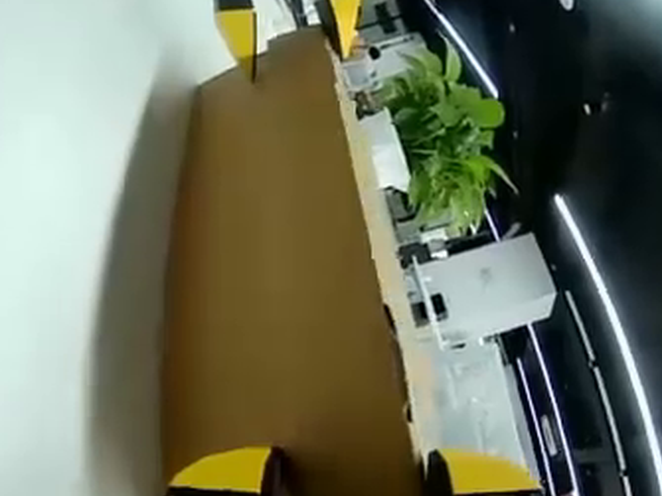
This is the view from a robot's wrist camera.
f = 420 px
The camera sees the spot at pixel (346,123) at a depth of nineteen centimetres.
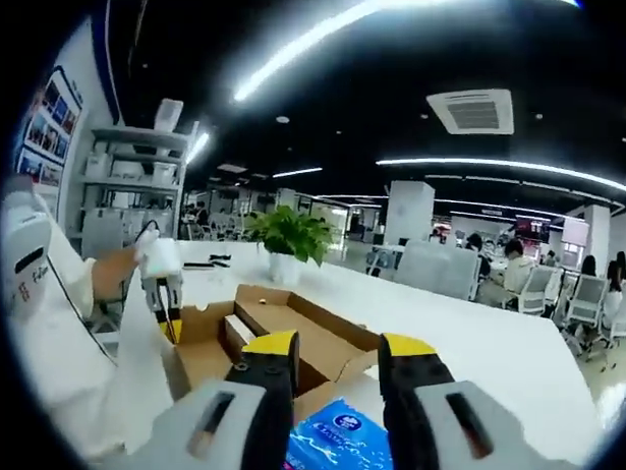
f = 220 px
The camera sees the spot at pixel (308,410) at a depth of nineteen centimetres.
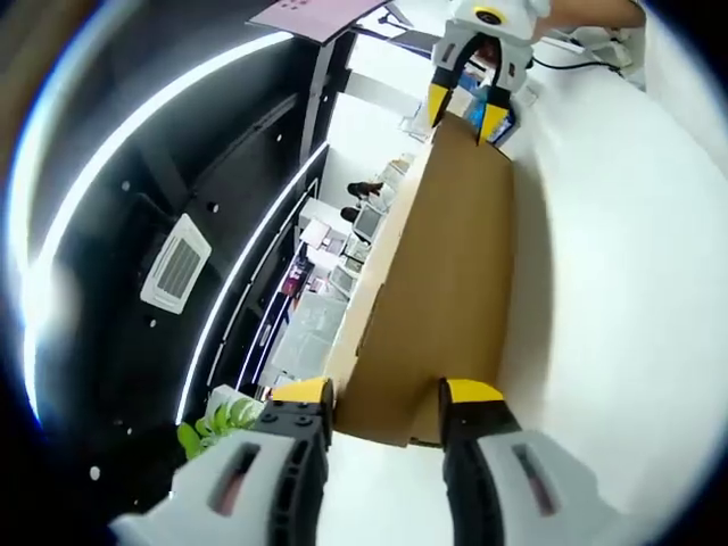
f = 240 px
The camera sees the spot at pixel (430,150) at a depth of seventeen centimetres.
